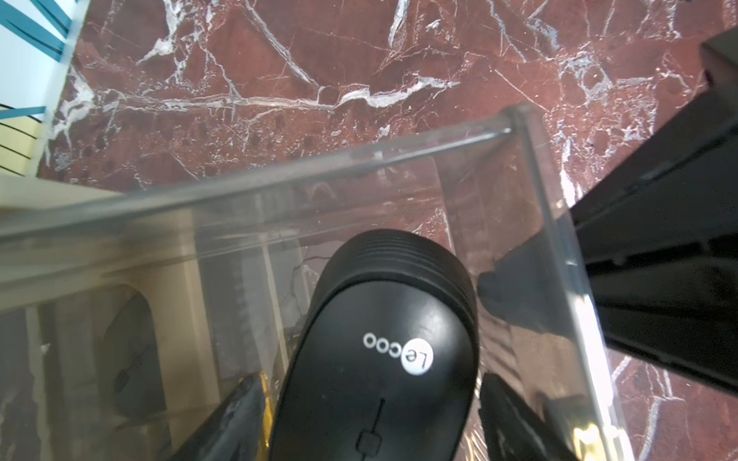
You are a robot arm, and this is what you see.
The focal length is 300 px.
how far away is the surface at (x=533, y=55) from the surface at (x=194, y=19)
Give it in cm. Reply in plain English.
A string stretched from the surface at (x=194, y=19) to the surface at (x=533, y=55) would measure 33.6 centimetres.
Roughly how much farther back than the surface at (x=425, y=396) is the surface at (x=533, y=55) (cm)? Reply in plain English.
Relative to the camera, the surface at (x=533, y=55) is deeper than the surface at (x=425, y=396) by 18.0 centimetres.
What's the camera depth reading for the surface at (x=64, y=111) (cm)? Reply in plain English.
The distance from the camera to the surface at (x=64, y=111) is 31.0 centimetres.
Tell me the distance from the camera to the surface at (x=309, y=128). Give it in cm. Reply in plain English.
The surface at (x=309, y=128) sits 28.8 centimetres from the camera.
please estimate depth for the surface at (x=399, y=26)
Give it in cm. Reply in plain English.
Seen from the camera, the surface at (x=399, y=26) lies at a depth of 28.4 centimetres.
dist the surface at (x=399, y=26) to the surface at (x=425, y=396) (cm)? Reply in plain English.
The 3D distance between the surface at (x=399, y=26) and the surface at (x=425, y=396) comes to 30.1 centimetres.
